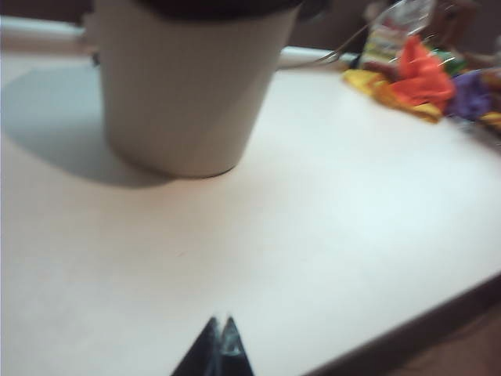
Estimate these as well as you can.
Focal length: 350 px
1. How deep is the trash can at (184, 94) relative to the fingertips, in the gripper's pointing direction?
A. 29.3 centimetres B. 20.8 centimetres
A
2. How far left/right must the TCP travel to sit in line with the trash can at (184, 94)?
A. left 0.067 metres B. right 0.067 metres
A
